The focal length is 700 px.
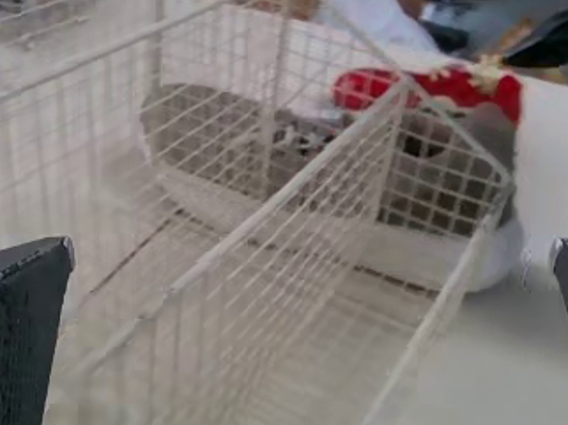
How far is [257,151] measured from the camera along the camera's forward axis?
446mm

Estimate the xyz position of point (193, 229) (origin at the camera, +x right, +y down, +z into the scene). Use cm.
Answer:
(-6.0, 1.1, 45.7)

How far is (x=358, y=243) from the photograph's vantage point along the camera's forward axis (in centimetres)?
43.3

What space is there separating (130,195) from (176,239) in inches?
2.16

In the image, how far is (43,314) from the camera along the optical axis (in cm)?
8.8

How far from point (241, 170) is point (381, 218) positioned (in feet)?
0.311

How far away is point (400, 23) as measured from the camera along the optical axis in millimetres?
1050

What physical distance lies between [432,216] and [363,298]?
0.219 feet

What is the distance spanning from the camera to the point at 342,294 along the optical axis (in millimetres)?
433

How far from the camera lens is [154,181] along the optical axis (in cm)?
48.1

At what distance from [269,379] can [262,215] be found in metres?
0.151

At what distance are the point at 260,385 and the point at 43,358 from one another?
28.9 centimetres

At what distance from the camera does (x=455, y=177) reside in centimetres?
38.0

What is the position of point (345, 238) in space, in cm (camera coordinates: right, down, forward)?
(3.7, 1.5, 42.3)

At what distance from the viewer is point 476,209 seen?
1.249 ft

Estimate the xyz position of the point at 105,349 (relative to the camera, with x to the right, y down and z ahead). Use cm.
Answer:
(-4.7, 3.6, 17.9)

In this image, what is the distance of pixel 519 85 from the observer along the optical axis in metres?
0.576
